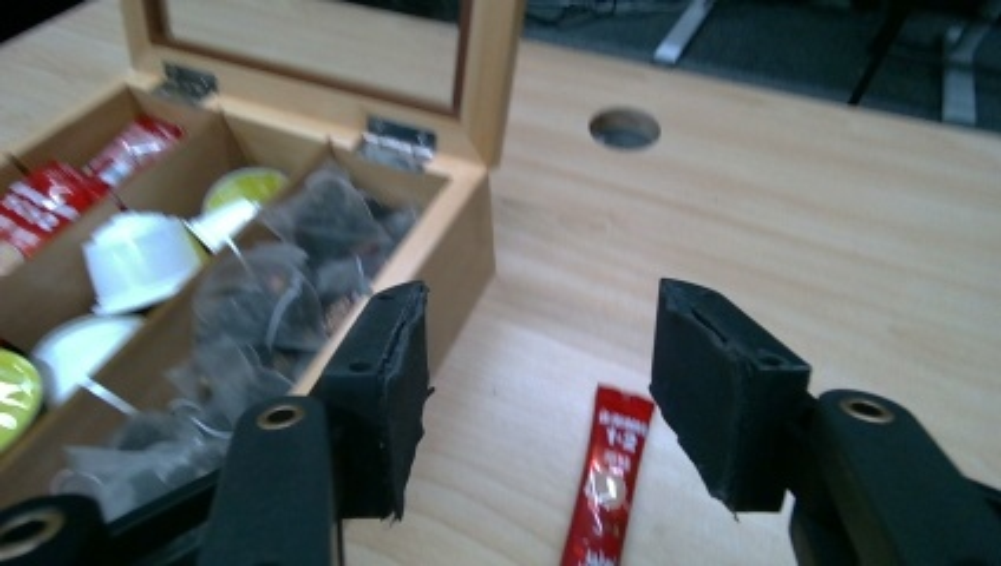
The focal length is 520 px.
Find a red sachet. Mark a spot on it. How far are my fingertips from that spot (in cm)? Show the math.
Where the fingertips would meet: pixel (540, 312), depth ≈ 11.2 cm
Red sachet: pixel (624, 409), depth ≈ 22.9 cm
Forward = object depth - fingertip depth = 22.9 - 11.2 = 11.7 cm
Right of the fingertips ≈ 4.7 cm
Down from the fingertips ≈ 5.0 cm
Straight-line distance = sqrt(forward^2 + right^2 + down^2) = sqrt(11.7^2 + 4.7^2 + 5.0^2) = 13.6 cm
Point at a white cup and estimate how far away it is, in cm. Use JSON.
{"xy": [145, 258], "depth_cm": 21.1}
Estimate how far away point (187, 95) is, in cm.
27.4
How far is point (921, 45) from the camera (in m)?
1.53
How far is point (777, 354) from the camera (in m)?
0.07
